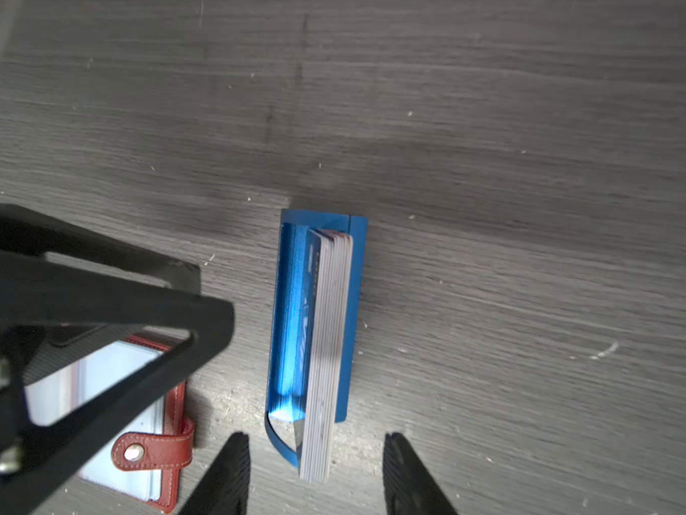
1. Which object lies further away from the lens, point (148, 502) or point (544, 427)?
Point (148, 502)
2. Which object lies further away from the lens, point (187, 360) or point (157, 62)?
Point (157, 62)
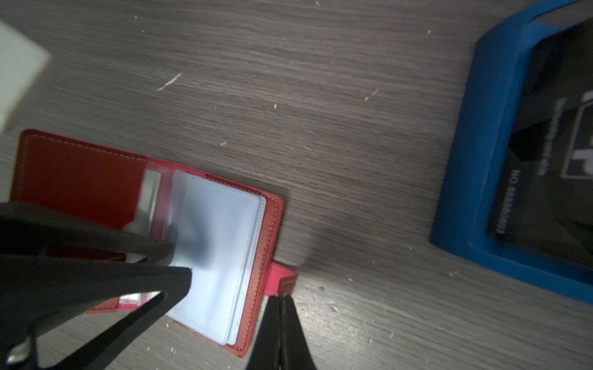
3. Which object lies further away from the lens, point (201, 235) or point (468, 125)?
Point (201, 235)
